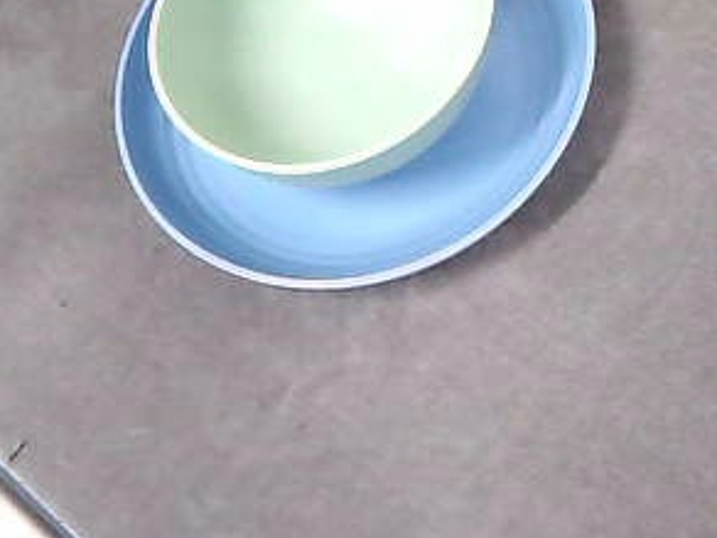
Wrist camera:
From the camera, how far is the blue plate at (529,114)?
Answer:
Its depth is about 0.432 meters.
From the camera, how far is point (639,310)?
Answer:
Its depth is about 0.400 meters.
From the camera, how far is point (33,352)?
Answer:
Its depth is about 0.458 meters.
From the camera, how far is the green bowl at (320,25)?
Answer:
Its depth is about 0.468 meters.
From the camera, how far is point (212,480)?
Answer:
Its depth is about 0.419 meters.
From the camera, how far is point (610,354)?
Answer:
Its depth is about 0.398 meters.
